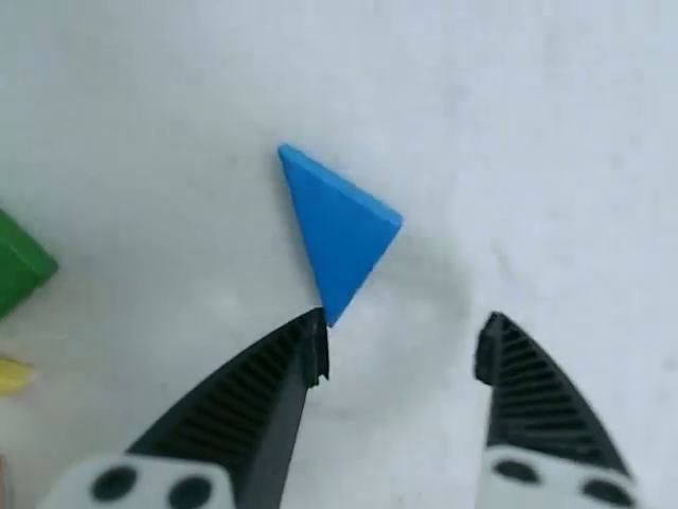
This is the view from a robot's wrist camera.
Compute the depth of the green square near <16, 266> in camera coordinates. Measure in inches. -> 5.6 inches
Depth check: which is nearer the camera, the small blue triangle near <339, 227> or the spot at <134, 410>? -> the small blue triangle near <339, 227>
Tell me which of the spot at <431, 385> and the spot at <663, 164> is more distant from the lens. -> the spot at <431, 385>
